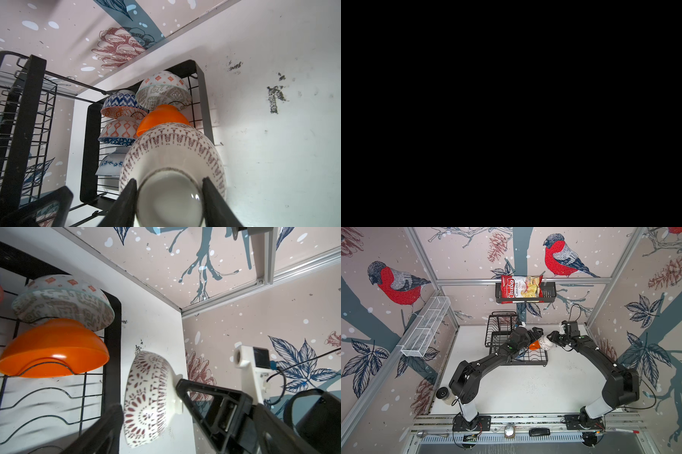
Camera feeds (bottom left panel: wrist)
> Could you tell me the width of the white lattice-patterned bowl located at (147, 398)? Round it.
I'd put it at 7 cm.
